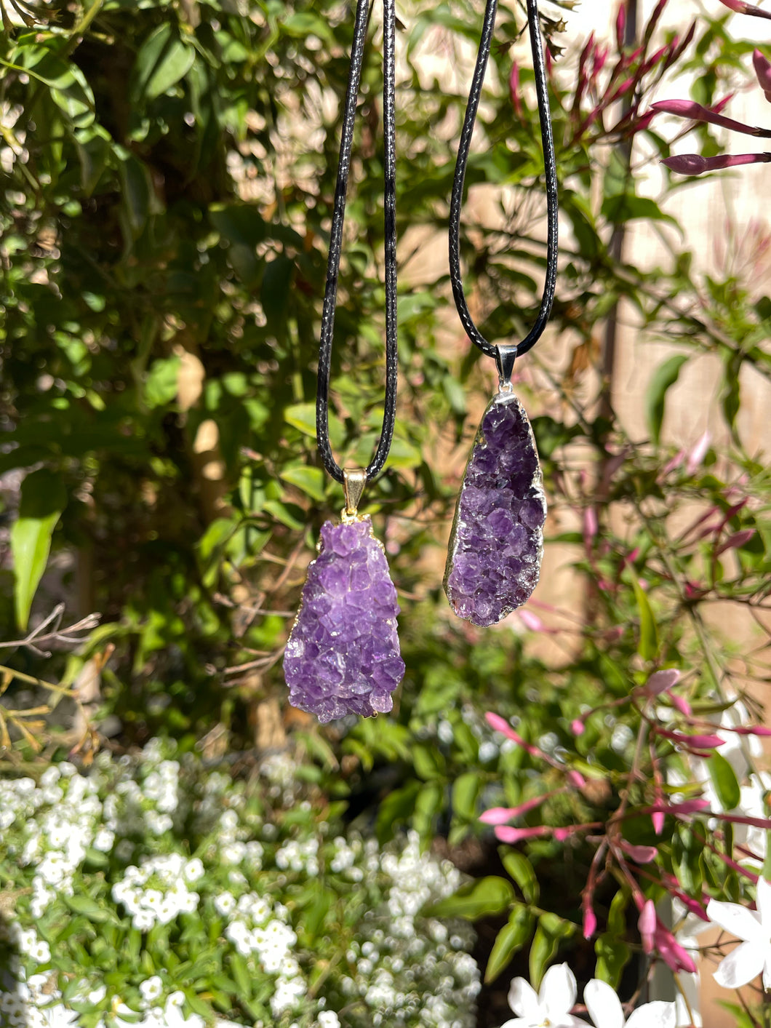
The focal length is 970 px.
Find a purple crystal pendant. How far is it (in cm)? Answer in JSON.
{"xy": [497, 519], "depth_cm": 19.1}
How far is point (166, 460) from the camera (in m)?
0.31
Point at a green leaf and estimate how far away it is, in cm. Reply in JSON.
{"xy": [33, 535], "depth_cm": 22.9}
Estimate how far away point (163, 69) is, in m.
0.20
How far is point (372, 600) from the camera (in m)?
0.19
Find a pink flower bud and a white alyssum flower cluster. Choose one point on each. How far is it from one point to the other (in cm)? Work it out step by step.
Pink flower bud: at (692, 739), depth ≈ 20.5 cm
White alyssum flower cluster: at (158, 889), depth ≈ 23.4 cm
Difference across the image ≈ 12.7 cm
Depth difference = 23.4 - 20.5 = 2.9 cm
Total distance = √(difference across the image² + depth difference²) = √(12.7² + 2.9²) = 13.0 cm
